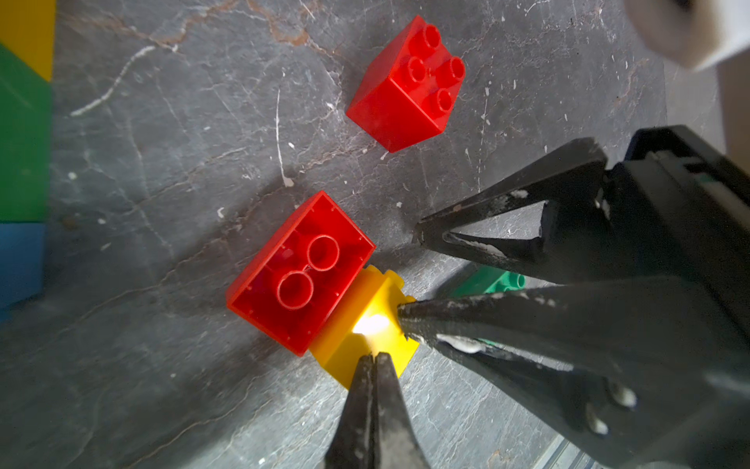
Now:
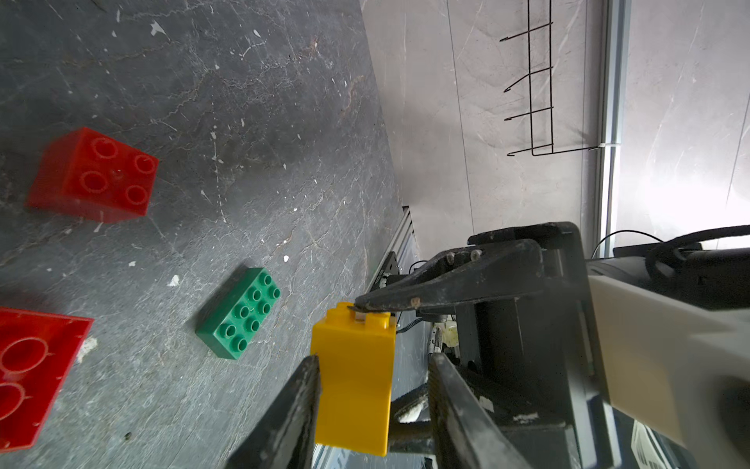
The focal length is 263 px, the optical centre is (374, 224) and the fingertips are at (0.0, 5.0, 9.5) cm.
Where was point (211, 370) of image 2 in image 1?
[436, 363]
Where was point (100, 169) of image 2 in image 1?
[424, 59]
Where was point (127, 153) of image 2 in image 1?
[446, 51]
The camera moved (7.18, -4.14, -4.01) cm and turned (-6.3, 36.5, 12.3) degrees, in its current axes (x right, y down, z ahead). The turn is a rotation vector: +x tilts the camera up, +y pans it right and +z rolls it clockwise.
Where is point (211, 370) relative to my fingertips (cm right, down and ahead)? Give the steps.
Same point in image 1: (436, 363)
Lens distortion: small
Corrected for the turn = (436, 363) rotated by (6.3, -36.5, -12.3) degrees = (290, 333)
Disparity in x = 290 - 211 = 79 px
Pixels from centre = 290 - 374 = -84 px
Depth = (focal length × move right - pixels from centre × move ahead) / disparity = (263 × 7.18 - (-84) × (-4.01)) / 79 = (1888.34 - 336.84) / 79 = 1551.5 / 79 = 19.6 cm
Right of the camera ≈ -12.1 cm
Down from the camera ≈ 10.2 cm
Offset = (right, down, depth) - fingertips = (-12.1, 10.2, 19.6) - (0.0, 5.0, 9.5) = (-12.1, 5.2, 10.1) cm
Is that point where the fingertips would close? no
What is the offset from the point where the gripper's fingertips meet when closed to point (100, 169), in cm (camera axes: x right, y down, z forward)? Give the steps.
Same point in image 1: (424, 59)
Lens distortion: small
Corrected for the turn = (424, 59) rotated by (6.3, -36.5, -12.3) degrees = (192, -2)
Disparity in y = -2 - 169 = -171 px
Pixels from centre = -2 - 224 = -226 px
Depth = (focal length × move down - pixels from centre × move ahead) / disparity = (263 × (-4.14) - (-226) × (-4.01)) / (-171) = (-1088.82 - 906.26) / (-171) = -1995.08 / (-171) = 11.7 cm
Right of the camera = (x - centre x) × depth / focal length = (100 - 374) × 11.7 / 263 = -12.2 cm
Down from the camera = (y - centre y) × depth / focal length = (169 - 224) × 11.7 / 263 = -2.4 cm
Offset = (right, down, depth) - fingertips = (-12.2, -2.4, 11.7) - (0.0, 5.0, 9.5) = (-12.2, -7.4, 2.2) cm
Is that point where the fingertips would close? no
